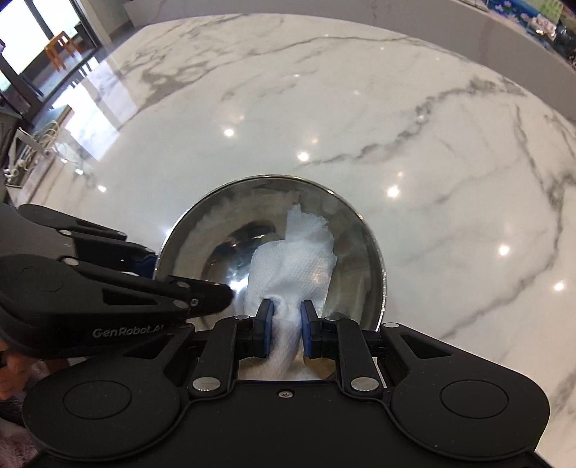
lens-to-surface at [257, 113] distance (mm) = 274
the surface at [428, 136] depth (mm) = 236
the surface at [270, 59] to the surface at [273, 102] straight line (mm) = 106
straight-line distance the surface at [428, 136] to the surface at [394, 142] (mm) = 42
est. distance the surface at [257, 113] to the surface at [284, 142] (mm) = 59
